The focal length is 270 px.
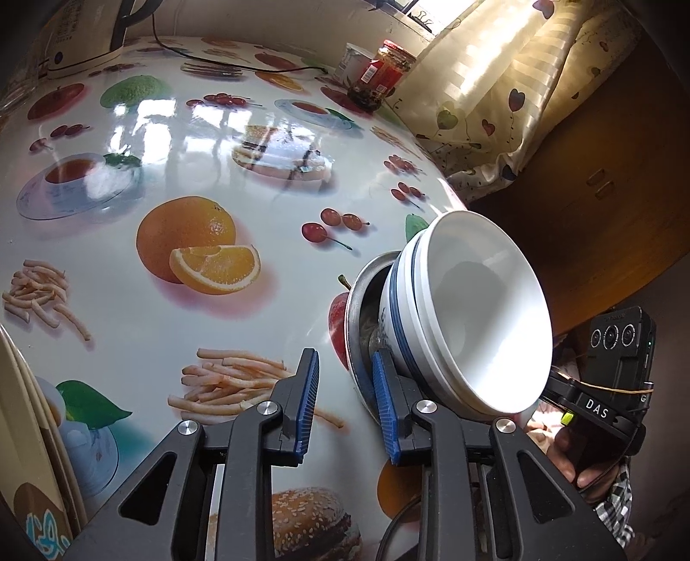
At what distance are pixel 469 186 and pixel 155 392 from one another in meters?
0.706

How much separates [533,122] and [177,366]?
720 mm

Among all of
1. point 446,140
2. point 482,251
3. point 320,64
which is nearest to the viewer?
point 482,251

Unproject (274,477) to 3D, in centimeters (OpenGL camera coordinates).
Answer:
(-3.4, -9.5, -10.6)

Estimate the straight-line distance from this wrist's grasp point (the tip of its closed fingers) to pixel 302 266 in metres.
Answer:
0.071

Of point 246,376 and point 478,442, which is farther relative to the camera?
point 246,376

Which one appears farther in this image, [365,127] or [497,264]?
[365,127]

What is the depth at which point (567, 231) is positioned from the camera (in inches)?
27.18

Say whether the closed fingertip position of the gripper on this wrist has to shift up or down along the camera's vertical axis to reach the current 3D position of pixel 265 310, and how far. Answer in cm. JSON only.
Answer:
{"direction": "up", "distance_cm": 2.3}

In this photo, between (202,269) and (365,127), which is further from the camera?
(365,127)

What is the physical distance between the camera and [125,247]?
0.113m

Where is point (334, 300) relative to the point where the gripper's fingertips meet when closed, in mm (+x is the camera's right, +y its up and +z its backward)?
(-5, 28, -44)

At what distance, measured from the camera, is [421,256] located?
0.105 m

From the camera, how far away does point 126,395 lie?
0.086 meters

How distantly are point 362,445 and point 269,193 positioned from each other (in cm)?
18.5

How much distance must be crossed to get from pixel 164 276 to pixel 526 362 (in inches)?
8.53

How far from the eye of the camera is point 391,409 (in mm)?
78

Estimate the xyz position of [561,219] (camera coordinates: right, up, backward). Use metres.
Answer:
(0.802, 0.257, -0.702)

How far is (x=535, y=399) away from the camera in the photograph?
10.1 cm

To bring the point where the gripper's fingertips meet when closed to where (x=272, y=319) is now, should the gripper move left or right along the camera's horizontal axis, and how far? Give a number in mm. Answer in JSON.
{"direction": "left", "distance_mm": 40}

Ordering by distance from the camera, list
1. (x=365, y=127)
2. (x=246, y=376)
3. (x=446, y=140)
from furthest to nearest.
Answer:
(x=446, y=140) > (x=365, y=127) > (x=246, y=376)

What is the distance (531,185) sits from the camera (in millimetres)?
770

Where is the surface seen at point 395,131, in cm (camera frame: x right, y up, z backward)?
(9.0, 27.3, -39.4)

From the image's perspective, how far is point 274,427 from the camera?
73 millimetres

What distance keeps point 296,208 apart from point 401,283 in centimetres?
11.9

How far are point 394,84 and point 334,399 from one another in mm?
470

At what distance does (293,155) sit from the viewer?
222 mm
